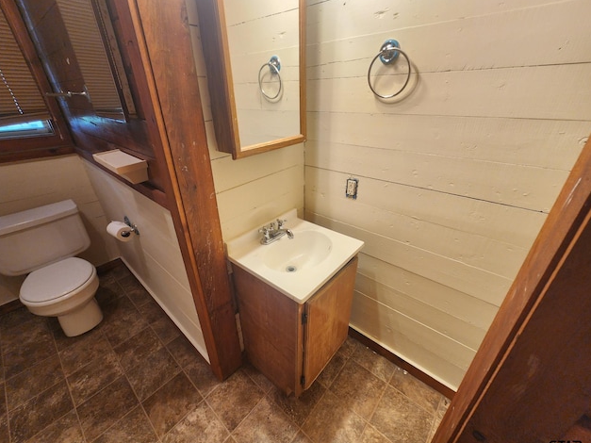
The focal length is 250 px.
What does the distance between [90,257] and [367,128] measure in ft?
7.95

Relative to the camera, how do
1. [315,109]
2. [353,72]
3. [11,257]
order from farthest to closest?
[11,257], [315,109], [353,72]

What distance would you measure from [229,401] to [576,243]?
1548 mm

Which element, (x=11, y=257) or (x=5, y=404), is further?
(x=11, y=257)

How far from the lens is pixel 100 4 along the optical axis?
2.62 ft

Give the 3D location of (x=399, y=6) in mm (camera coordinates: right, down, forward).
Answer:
(352, -730, 862)

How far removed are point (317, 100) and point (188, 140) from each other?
2.13 ft

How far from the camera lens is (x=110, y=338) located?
1.68 m

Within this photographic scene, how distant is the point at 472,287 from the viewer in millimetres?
1048

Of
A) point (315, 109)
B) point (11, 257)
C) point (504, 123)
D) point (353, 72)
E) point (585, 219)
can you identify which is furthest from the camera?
point (11, 257)

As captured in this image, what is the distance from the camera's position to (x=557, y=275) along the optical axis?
0.32 meters

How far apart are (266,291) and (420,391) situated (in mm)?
1058

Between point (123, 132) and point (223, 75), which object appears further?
point (123, 132)

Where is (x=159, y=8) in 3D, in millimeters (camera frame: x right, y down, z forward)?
(-374, -586, 700)

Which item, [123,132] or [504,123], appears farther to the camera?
[123,132]

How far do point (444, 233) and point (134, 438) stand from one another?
169 centimetres

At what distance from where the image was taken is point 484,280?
3.30ft

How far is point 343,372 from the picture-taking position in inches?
57.6

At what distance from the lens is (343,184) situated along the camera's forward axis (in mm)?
1290

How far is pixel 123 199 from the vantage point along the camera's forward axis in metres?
1.50

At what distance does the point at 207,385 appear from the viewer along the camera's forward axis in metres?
1.40

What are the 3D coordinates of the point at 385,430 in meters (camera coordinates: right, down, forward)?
(0.44, 1.01, 1.21)

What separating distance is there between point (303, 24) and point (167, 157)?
30.4 inches
